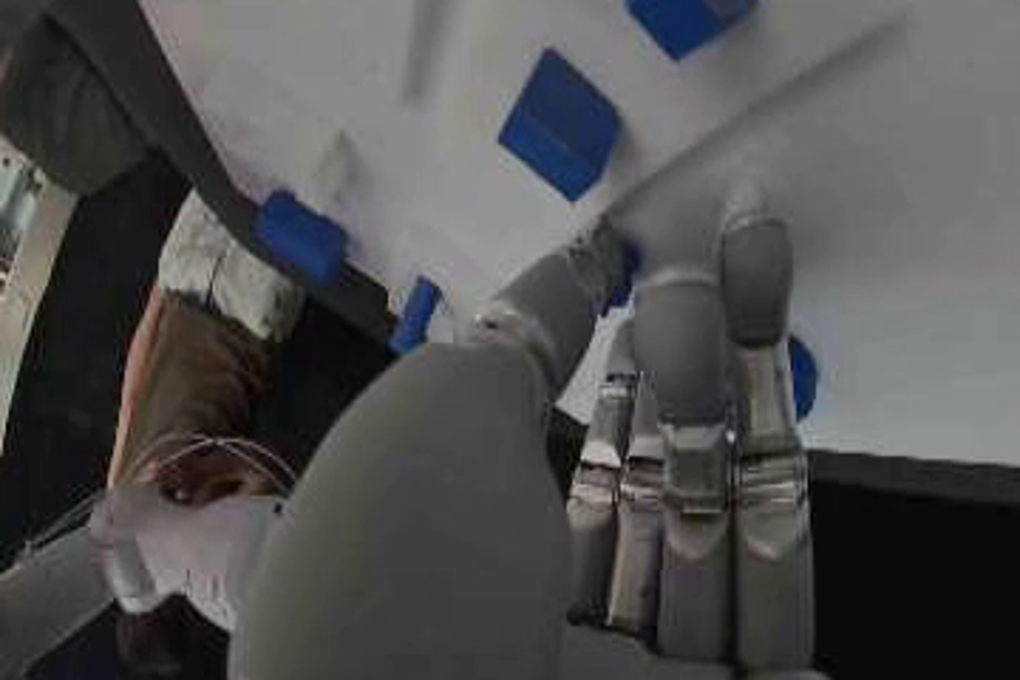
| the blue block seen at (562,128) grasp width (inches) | 0.8 |
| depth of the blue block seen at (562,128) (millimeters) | 67 |
